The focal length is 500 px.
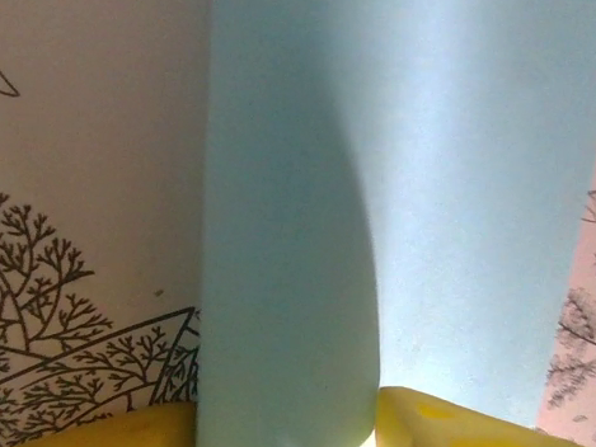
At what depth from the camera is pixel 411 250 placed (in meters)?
0.098

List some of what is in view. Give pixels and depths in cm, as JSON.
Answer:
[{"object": "light blue paper", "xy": [435, 182], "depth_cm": 9.6}]

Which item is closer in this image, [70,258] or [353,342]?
[70,258]

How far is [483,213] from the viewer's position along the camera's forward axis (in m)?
0.103

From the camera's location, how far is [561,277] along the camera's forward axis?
0.395 feet

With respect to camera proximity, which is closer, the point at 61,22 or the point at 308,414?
the point at 61,22

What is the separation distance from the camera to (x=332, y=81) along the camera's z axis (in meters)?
0.082

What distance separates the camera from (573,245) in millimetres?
119

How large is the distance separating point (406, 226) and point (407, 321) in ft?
0.068

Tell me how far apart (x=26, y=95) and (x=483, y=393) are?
11.3 centimetres

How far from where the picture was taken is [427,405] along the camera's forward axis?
8.3cm

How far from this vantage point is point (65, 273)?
7.3cm

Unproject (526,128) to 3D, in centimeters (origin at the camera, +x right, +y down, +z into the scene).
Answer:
(4.6, -1.9, 10.2)

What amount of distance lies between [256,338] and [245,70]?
45mm

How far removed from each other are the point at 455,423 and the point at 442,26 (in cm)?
6.6

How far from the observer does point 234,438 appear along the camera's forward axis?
0.091m

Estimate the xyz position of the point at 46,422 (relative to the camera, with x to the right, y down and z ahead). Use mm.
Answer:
(-41, 33, 78)

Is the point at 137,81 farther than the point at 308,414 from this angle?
No
